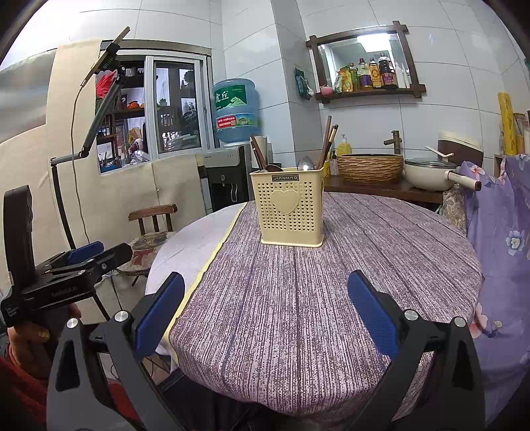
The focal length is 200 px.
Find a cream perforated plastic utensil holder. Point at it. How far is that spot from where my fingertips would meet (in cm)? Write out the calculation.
Where the fingertips would meet: pixel (266, 270), depth ≈ 12.9 cm
Cream perforated plastic utensil holder: pixel (288, 196), depth ≈ 38.4 cm
Ahead = object depth − fingertip depth = 38.4 − 12.9 = 25.5 cm
Right of the fingertips ≈ 4.2 cm
Down from the fingertips ≈ -6.9 cm
Straight-line distance = √(ahead² + right² + down²) = √(25.5² + 4.2² + (-6.9)²) = 26.7 cm
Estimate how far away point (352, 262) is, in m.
0.326
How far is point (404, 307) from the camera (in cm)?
19.8
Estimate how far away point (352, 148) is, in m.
1.248
